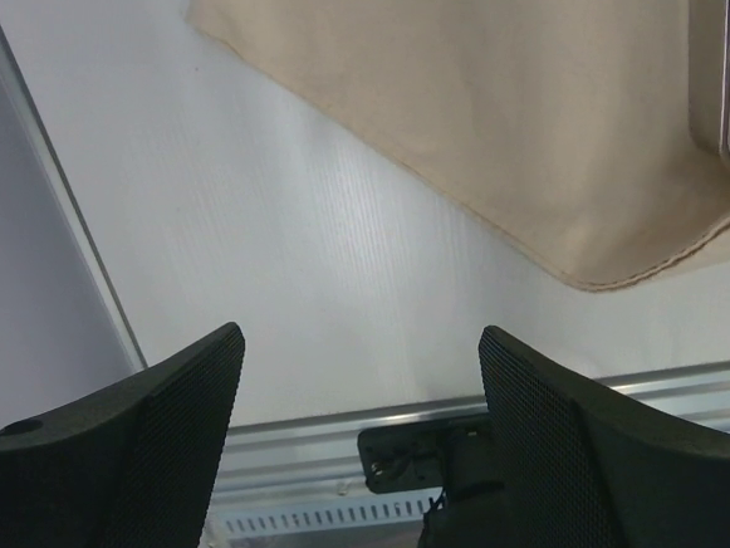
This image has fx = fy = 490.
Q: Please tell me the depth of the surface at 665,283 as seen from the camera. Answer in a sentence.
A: Measured from the camera, the surface at 665,283 is 0.363 m away.
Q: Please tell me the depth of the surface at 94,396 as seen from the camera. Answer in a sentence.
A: Measured from the camera, the surface at 94,396 is 0.093 m away.
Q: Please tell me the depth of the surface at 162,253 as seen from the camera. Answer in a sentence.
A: Measured from the camera, the surface at 162,253 is 0.370 m away.
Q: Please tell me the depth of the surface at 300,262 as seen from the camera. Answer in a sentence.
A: Measured from the camera, the surface at 300,262 is 0.369 m away.
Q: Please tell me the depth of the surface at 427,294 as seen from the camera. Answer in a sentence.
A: Measured from the camera, the surface at 427,294 is 0.376 m away.
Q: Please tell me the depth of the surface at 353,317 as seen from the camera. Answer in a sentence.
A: Measured from the camera, the surface at 353,317 is 0.387 m away.
